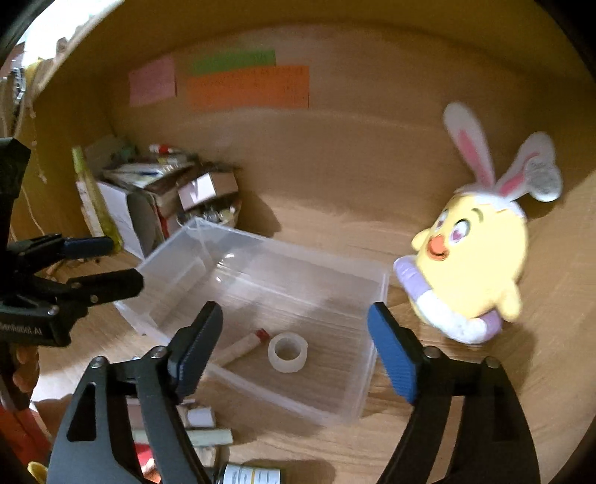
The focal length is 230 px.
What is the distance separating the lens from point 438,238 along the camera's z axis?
221 millimetres

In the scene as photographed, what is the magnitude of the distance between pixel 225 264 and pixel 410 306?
10.64 inches

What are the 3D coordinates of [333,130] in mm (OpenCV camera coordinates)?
(53, -156, 279)

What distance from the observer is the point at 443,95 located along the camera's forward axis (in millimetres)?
194

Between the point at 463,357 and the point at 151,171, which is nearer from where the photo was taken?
the point at 463,357

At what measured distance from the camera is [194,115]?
319mm

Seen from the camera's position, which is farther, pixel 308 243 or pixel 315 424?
pixel 308 243

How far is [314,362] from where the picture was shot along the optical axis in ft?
0.73

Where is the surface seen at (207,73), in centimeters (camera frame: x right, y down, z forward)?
(-13.6, -27.2, 26.6)

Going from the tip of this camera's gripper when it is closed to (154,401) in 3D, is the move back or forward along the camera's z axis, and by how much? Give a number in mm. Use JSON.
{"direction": "back", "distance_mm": 82}

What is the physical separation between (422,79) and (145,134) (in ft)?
1.64

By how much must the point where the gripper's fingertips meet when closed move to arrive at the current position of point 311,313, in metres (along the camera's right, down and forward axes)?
(0.021, 0.046, 0.145)

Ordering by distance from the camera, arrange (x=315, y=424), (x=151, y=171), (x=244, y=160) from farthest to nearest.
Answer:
1. (x=244, y=160)
2. (x=151, y=171)
3. (x=315, y=424)

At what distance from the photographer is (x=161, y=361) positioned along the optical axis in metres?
0.06

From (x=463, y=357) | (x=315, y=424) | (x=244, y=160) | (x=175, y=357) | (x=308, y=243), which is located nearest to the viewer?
(x=175, y=357)

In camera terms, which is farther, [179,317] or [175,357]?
[179,317]

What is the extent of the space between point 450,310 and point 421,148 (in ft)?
0.67

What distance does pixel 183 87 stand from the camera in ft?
0.94

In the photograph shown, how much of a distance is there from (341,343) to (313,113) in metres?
0.29

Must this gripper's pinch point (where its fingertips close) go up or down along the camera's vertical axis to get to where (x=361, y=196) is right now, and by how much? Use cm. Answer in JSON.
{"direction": "up", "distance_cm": 11.1}

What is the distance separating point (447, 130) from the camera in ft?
0.71

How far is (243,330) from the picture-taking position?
9.94 inches

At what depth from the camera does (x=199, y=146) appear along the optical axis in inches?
13.92

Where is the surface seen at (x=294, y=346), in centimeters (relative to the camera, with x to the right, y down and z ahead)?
(0.1, 10.0, 21.5)

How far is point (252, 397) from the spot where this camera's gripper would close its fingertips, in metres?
0.14

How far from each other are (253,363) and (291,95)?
0.34 meters

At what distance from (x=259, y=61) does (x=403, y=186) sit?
27.1cm
